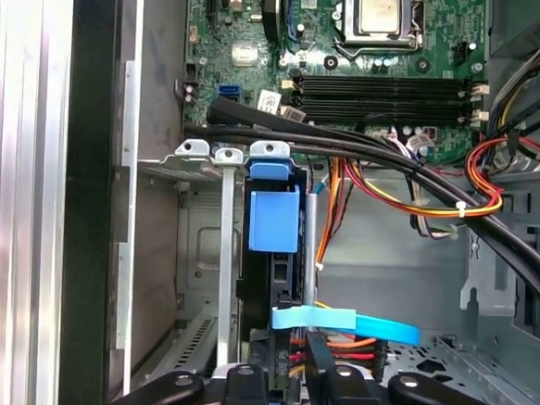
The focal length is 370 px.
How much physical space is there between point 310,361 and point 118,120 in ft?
0.390

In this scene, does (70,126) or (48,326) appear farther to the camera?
(48,326)

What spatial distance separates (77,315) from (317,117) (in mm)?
219

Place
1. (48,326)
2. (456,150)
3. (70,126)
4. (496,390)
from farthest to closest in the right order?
(48,326) > (456,150) > (496,390) > (70,126)

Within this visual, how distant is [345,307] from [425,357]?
0.230 feet

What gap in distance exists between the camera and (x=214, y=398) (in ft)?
0.332

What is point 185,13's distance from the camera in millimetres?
304

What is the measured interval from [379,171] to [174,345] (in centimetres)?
21.0

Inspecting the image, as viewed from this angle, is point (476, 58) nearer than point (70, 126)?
No

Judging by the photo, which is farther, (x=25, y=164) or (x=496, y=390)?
(x=25, y=164)

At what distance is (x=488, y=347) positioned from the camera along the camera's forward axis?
283 mm

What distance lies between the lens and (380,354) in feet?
0.541

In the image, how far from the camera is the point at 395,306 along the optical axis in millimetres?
312

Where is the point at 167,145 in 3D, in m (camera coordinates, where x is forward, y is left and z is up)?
(0.260, 0.073, 0.040)

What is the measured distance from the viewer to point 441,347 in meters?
0.294

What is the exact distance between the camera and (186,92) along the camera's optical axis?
0.979ft

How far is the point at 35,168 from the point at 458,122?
0.363m

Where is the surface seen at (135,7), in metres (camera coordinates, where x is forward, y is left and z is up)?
(0.152, 0.057, 0.082)

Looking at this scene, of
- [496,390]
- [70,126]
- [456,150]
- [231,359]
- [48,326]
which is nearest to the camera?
[70,126]

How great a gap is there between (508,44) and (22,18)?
16.35 inches

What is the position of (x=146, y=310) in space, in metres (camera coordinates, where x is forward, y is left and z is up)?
(0.224, 0.076, -0.067)

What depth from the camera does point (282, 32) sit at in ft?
0.908

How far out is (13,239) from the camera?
32.2 centimetres
